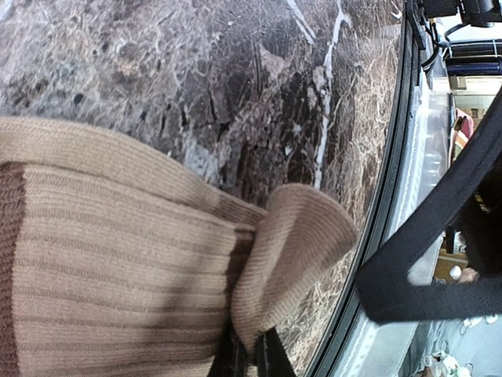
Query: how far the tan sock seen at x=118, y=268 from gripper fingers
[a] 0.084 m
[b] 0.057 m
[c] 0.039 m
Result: [b]
